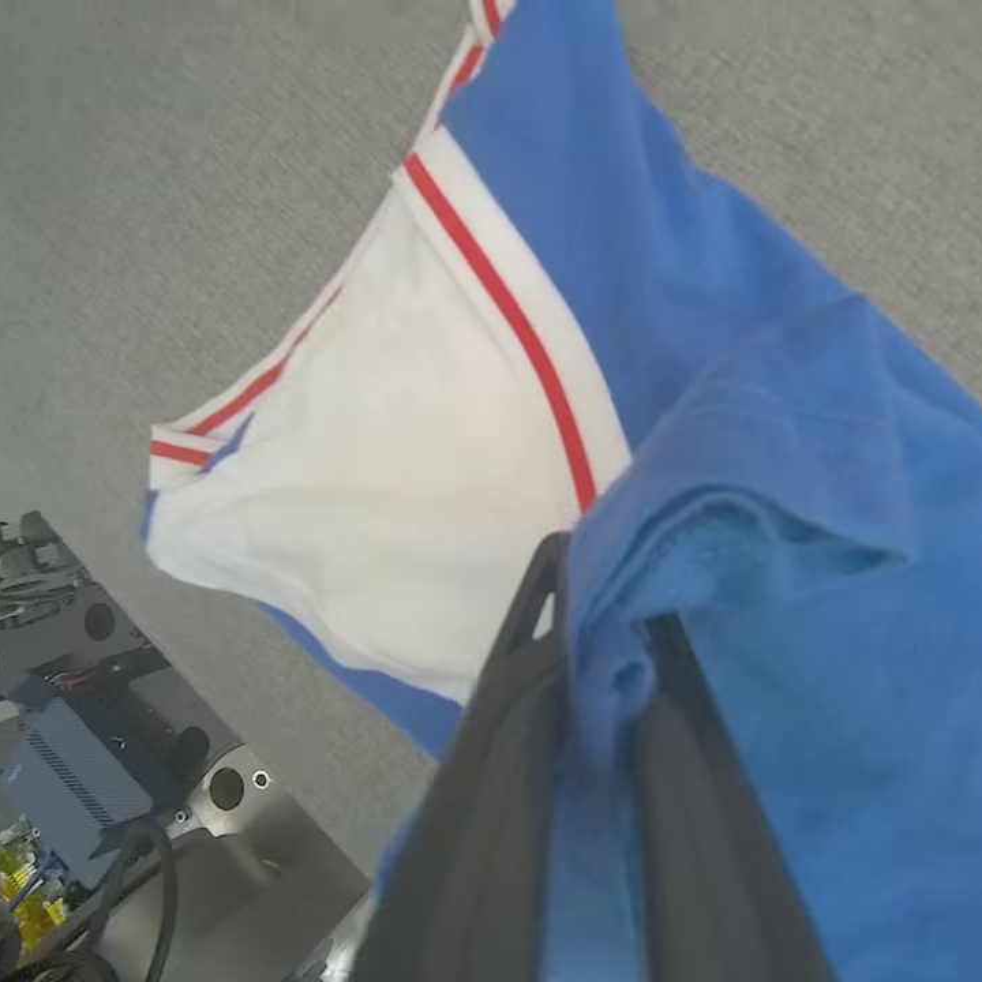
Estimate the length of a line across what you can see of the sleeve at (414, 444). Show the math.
Real size ≈ 11.7 cm
Edge pixels: (270, 606), (555, 288)
Size in pixels = √((555 − 270)² + (606 − 288)²) = 427 px
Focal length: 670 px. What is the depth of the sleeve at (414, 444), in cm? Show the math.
Distance from the camera = focal length × real size / size in pixels = 670 × 11.7 / 427 = 18.4 cm
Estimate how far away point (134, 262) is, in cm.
20.7
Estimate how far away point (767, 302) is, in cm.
15.6
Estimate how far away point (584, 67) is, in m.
0.160
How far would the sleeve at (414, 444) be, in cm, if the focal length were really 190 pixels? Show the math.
Distance from the camera = focal length × real size / size in pixels = 190 × 11.7 / 427 = 5.2 cm
